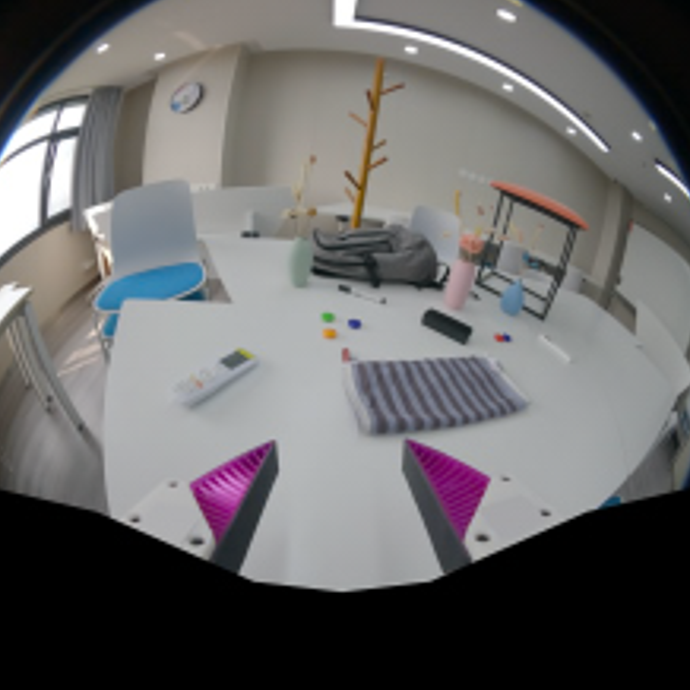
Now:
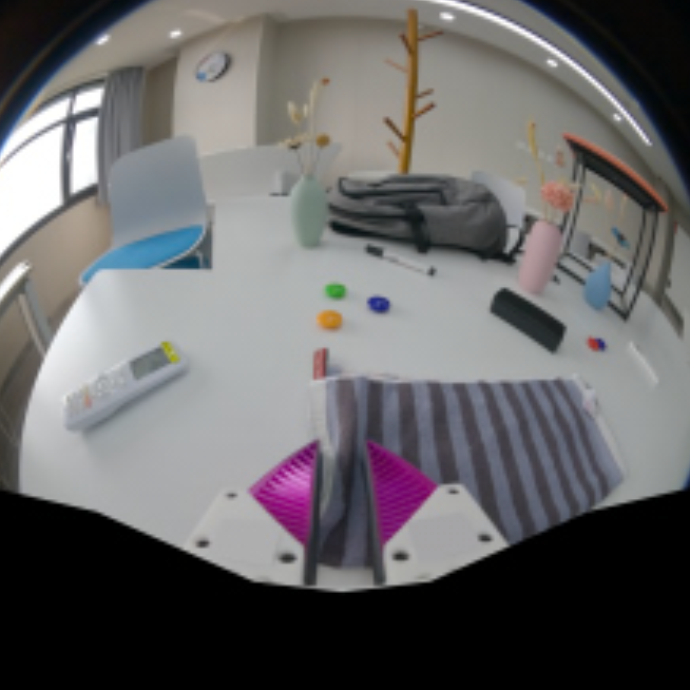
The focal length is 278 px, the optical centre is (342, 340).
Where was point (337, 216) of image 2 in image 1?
[317, 264]
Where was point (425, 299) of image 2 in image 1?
[381, 319]
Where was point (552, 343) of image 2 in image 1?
[463, 339]
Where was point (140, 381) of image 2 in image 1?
[233, 370]
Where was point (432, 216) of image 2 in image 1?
[382, 262]
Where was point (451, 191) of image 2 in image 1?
[396, 241]
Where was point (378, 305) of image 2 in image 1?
[354, 324]
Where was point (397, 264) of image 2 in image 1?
[360, 297]
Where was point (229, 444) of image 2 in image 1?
[298, 394]
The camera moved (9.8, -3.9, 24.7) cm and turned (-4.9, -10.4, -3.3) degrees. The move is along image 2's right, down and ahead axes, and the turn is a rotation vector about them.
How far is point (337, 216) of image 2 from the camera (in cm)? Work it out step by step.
Same point in image 1: (317, 264)
Lens distortion: too large to triangulate
Depth by eye ≈ 57.1 cm
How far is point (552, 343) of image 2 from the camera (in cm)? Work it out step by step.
Same point in image 1: (463, 339)
Lens distortion: too large to triangulate
Depth by eye ≈ 31.0 cm
